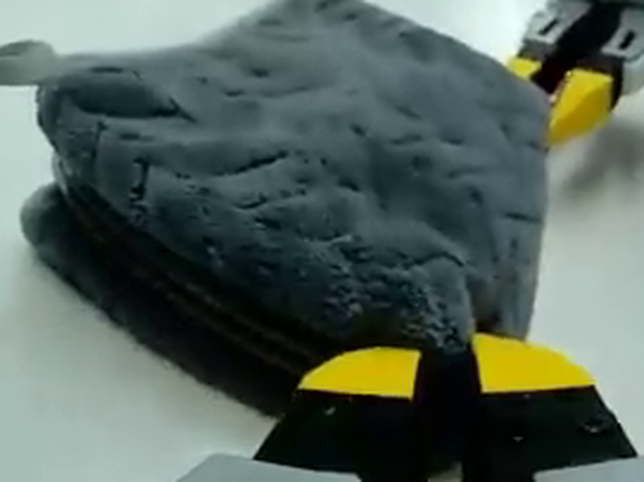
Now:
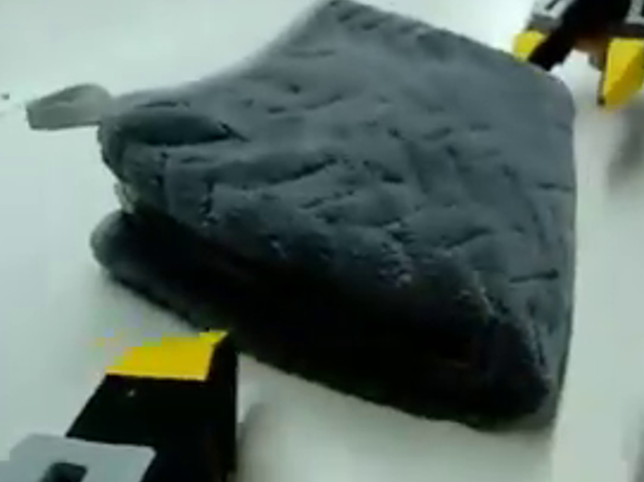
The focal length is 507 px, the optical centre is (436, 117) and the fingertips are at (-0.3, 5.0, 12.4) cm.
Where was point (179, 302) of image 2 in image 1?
[102, 295]
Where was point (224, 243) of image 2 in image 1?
[154, 238]
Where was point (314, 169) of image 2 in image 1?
[264, 163]
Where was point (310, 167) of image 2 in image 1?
[259, 160]
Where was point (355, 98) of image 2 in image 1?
[321, 90]
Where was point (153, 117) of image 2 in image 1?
[96, 83]
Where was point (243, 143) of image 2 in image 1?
[190, 124]
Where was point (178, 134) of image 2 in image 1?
[120, 105]
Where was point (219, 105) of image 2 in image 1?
[173, 80]
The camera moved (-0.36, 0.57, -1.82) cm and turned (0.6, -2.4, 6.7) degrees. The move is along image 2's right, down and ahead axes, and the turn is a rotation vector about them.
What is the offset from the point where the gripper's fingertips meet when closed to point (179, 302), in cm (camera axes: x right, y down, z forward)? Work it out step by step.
In image 1: (102, 295)
Lens distortion: too large to triangulate
Depth: about 14.9 cm
Right of the camera: about -8.8 cm
Down from the camera: about 6.4 cm
From the fingertips = (right, down, depth) - fingertips = (-8.8, 6.4, 14.9) - (-0.3, 5.0, 12.4) = (-8.5, 1.4, 2.5) cm
Between the fingers? no
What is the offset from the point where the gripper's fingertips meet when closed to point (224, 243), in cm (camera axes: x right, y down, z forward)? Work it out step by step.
In image 1: (154, 238)
Lens distortion: too large to triangulate
Depth: about 13.2 cm
Right of the camera: about -6.0 cm
Down from the camera: about 3.6 cm
From the fingertips = (right, down, depth) - fingertips = (-6.0, 3.6, 13.2) - (-0.3, 5.0, 12.4) = (-5.7, -1.4, 0.8) cm
Between the fingers? no
